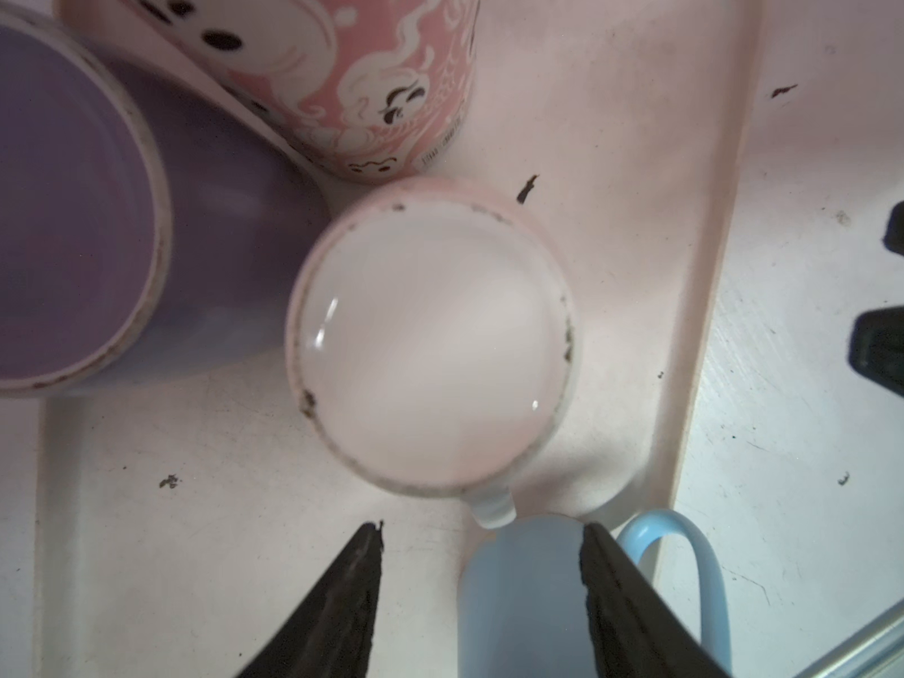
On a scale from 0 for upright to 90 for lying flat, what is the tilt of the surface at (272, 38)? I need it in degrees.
1 degree
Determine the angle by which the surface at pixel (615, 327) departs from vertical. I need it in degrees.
90 degrees
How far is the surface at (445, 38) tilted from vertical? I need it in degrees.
1 degree
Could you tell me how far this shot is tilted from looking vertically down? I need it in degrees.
8 degrees
